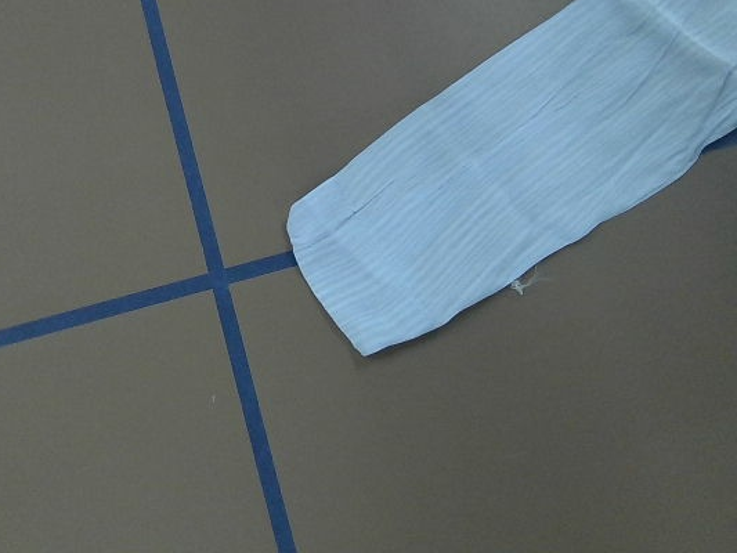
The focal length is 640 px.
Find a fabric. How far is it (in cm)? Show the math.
Location: (573, 125)
Endpoints: (495, 56), (620, 212)
Size in the image = √((620 − 495)² + (212 − 56)²) = 200 px
Real size ≈ 13.0 cm
Depth = focal length × real size ÷ size in the image = 640 × 13.0 ÷ 200 = 41.6 cm
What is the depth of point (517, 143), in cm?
41.7
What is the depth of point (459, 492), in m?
0.374
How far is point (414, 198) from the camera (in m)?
0.408
